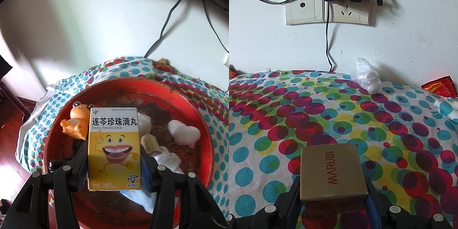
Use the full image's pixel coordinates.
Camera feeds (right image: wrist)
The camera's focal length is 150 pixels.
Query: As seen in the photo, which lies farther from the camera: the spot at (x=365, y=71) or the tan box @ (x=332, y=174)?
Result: It's the spot at (x=365, y=71).
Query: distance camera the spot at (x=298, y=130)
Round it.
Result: It's 18 cm away.
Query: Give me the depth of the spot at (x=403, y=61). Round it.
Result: It's 28 cm away.
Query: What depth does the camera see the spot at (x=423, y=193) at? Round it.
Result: It's about 12 cm away.
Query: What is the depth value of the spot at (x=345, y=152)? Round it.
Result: Maybe 11 cm.
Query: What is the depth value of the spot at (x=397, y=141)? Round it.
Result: That's 18 cm.
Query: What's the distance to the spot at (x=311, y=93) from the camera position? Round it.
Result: Its depth is about 26 cm.
